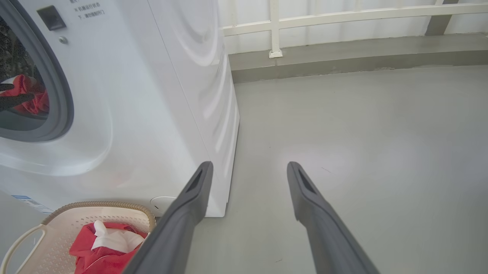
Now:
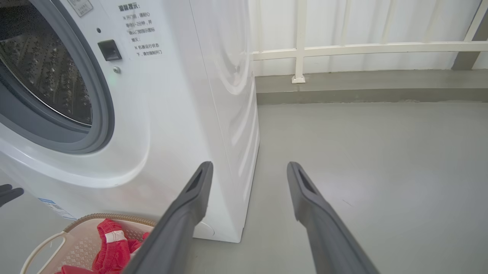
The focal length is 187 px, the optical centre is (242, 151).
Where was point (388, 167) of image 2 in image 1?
[364, 133]
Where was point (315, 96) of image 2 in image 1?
[293, 70]
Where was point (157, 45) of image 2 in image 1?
[97, 4]
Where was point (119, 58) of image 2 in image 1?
[63, 26]
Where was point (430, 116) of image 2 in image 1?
[404, 82]
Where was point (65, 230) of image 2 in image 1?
[43, 223]
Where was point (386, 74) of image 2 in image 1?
[362, 43]
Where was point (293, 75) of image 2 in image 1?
[270, 50]
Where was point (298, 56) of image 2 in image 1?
[273, 28]
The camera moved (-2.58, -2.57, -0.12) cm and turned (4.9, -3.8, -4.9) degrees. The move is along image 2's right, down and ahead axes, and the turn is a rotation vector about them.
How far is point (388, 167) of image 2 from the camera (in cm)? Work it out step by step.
Same point in image 1: (364, 133)
Lens distortion: small
With the camera's turn undone = (364, 133) rotated by (-4.9, 3.8, 4.9) degrees = (383, 160)
Shift in y = 160 − 167 = -7 px, too small to triangulate
Depth by eye ≈ 64.6 cm
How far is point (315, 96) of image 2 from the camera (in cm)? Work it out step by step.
Same point in image 1: (293, 70)
Lens distortion: small
With the camera's turn undone = (293, 70) rotated by (-4.9, 3.8, 4.9) degrees = (311, 92)
Shift in x = 311 − 315 = -4 px, too small to triangulate
Depth by eye ≈ 102.8 cm
